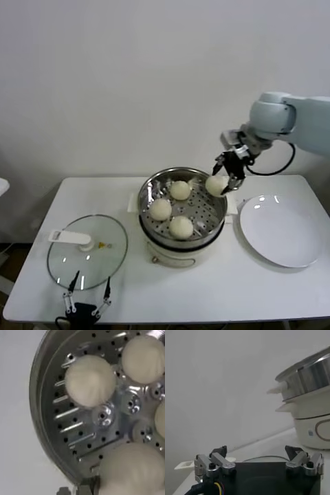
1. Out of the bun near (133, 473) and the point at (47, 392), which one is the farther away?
the point at (47, 392)
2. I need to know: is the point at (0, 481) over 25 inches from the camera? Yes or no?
no
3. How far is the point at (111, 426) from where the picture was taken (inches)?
14.4 inches
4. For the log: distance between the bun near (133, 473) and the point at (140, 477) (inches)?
0.3 inches
